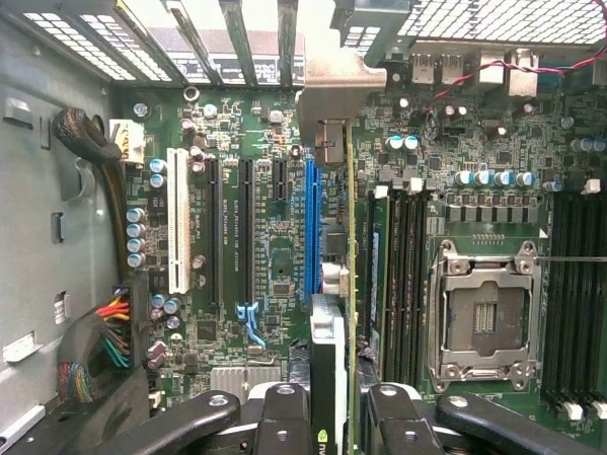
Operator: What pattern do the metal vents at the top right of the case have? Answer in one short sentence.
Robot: They have a mesh pattern of many small holes.
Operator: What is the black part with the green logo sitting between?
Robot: the two gripper fingers
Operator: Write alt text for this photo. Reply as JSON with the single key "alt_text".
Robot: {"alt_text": "View from above into an open computer case, with a robot gripper holding a card upright over a green motherboard."}
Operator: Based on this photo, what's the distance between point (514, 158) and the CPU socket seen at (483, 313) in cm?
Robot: My estimate is 10.3 cm.
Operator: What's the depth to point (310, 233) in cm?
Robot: Close to 24.9 cm.
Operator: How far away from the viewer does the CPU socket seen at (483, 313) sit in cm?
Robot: Estimated at 26.0 cm.
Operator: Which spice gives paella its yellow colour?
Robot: Saffron
